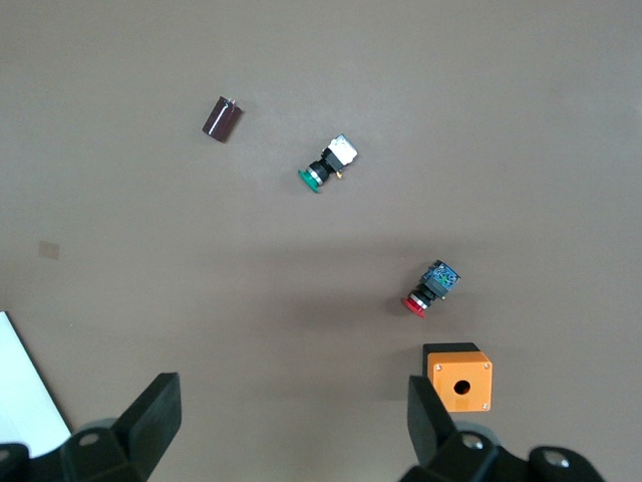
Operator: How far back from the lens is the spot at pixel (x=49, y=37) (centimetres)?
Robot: 51.3 cm
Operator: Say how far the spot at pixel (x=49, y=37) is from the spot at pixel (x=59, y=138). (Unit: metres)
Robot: 0.130 m
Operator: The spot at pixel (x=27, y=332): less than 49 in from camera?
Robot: Yes
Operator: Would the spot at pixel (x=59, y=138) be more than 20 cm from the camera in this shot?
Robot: Yes
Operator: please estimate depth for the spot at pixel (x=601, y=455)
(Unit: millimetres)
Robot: 590 mm
